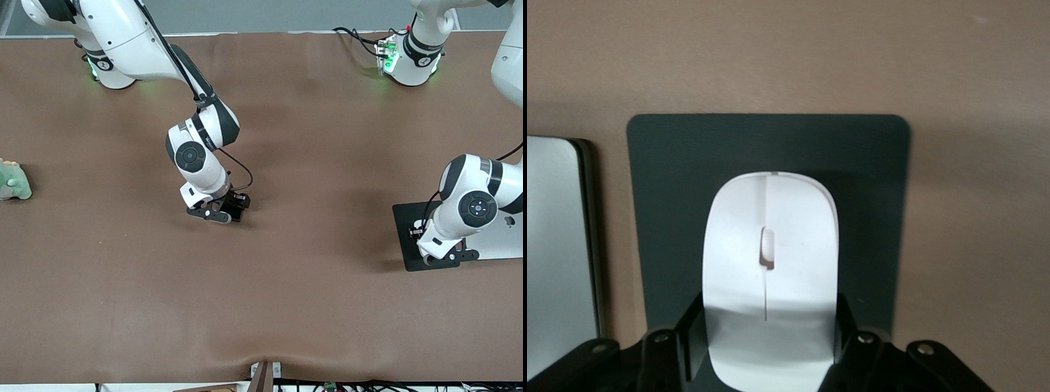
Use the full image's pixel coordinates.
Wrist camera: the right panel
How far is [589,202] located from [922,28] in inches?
8.32

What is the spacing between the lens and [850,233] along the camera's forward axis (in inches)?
7.03

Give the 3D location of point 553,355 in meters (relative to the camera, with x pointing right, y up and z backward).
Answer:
(-0.170, -0.111, -0.224)

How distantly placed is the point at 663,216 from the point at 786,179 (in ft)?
0.329

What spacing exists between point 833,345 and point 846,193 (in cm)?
7.7

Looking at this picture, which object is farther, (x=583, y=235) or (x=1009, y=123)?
(x=583, y=235)

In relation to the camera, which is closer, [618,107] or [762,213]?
[762,213]

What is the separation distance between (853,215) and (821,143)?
0.043 metres

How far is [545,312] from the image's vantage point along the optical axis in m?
0.215

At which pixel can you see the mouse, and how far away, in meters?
[770, 268], 0.137 meters

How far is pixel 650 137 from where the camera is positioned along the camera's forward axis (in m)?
0.186

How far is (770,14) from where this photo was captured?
161 mm

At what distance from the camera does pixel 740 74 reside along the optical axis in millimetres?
170

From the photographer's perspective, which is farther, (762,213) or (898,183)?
(898,183)

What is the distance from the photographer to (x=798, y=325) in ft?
0.465

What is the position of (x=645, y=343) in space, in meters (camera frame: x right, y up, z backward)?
(-0.051, -0.051, -0.111)

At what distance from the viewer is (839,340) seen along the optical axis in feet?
0.419

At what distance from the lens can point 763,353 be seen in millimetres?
148
